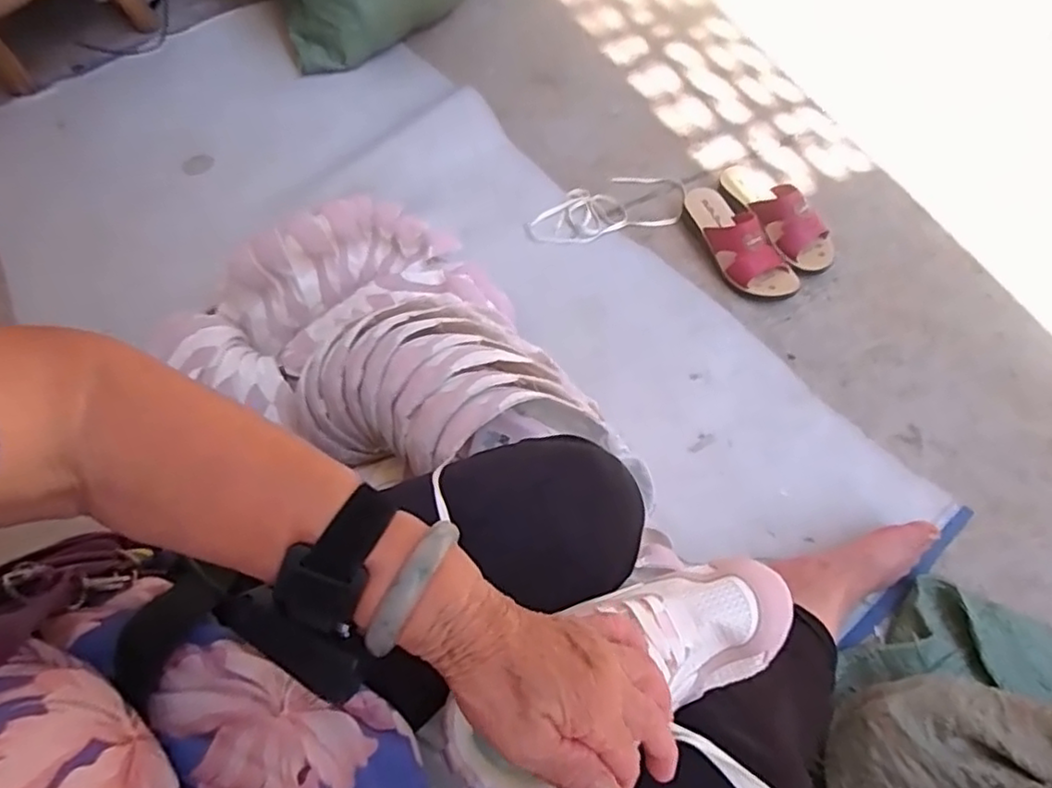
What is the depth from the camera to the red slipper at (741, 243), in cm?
95.5
